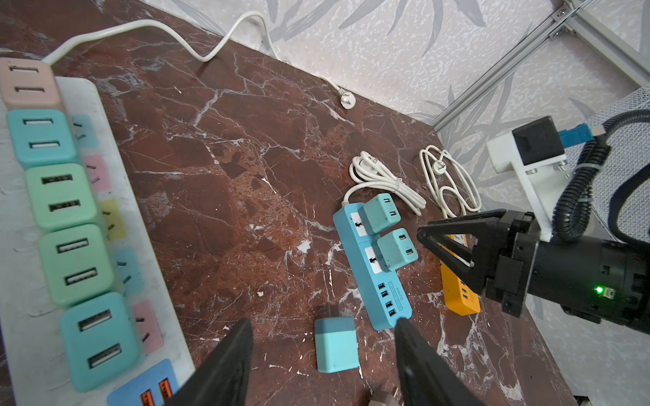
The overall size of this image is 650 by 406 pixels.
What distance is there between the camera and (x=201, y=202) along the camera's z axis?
0.255m

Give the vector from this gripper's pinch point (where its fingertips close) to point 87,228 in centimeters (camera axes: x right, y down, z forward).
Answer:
(-14.1, -3.5, 4.0)

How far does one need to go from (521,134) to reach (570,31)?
0.622m

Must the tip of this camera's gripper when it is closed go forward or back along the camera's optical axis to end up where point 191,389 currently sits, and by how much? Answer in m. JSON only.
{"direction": "back", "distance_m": 0.034}

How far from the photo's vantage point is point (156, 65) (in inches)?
12.05

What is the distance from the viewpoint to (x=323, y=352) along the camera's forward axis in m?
0.231

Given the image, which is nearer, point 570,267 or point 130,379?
point 130,379

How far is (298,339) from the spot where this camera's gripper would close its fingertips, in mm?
174

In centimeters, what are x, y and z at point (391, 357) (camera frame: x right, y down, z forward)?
(8.7, 18.7, 29.2)

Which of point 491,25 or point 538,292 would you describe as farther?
point 491,25

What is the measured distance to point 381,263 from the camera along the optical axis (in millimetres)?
308

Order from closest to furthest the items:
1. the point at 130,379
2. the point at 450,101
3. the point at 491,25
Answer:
the point at 130,379 → the point at 491,25 → the point at 450,101

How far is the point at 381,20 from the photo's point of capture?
1.596 ft

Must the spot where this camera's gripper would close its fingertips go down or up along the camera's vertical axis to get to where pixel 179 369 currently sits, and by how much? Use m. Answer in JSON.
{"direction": "down", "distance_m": 0.062}

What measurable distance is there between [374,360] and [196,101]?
39.1 cm

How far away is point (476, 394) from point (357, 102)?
22.08 inches

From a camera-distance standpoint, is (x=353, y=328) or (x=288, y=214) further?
(x=288, y=214)

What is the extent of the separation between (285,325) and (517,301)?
0.692ft

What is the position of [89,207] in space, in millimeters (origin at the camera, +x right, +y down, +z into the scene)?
(-145, 3, 141)

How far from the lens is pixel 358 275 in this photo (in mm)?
312

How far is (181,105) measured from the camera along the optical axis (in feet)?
0.977

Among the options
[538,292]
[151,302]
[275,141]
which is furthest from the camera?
[275,141]

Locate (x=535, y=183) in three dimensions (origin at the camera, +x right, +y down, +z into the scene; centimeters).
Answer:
(18.1, -1.4, 19.5)

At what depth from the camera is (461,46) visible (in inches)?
22.93

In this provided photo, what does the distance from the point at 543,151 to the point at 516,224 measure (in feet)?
0.206

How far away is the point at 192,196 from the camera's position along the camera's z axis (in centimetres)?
25.3

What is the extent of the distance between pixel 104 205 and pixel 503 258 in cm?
32.9
